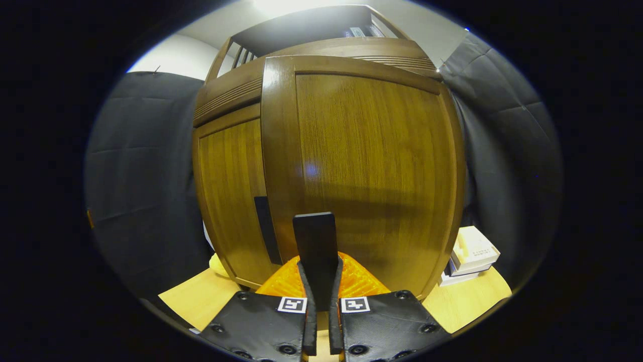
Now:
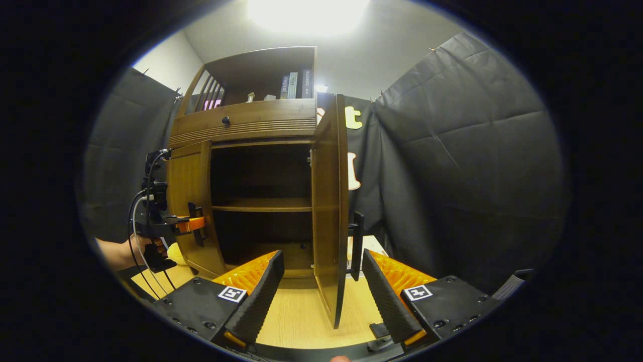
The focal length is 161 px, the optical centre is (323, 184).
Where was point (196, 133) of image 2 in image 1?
[233, 92]
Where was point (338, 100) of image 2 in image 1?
moved
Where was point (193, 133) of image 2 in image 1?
[228, 93]
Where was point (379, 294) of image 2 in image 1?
on the gripper
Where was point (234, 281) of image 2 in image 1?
on the gripper
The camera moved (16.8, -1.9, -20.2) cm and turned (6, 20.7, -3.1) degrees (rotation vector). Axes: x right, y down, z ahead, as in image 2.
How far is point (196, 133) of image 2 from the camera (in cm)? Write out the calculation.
Match in image 1: (233, 92)
Lens distortion: too large to triangulate
Depth by eye ≈ 39.6 cm
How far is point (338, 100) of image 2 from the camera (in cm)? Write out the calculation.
Match in image 1: it moved, so can't triangulate
Depth by eye ≈ 17.2 cm
